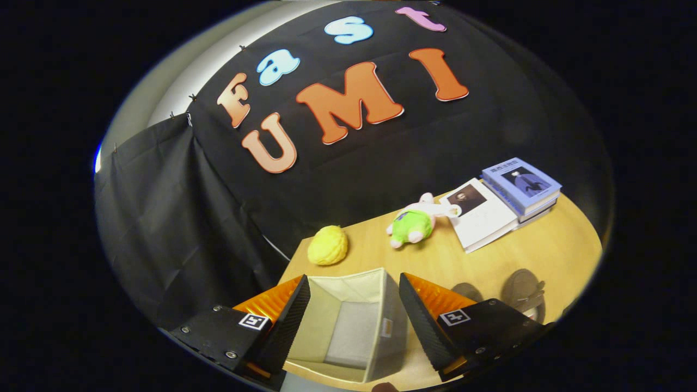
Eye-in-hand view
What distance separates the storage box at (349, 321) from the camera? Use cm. 34.8 centimeters
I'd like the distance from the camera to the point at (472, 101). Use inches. 19.0 inches
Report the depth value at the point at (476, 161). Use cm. 61.8 centimeters
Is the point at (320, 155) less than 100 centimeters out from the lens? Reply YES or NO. YES
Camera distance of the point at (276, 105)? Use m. 0.651 meters
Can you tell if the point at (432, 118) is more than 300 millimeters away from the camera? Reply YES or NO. YES
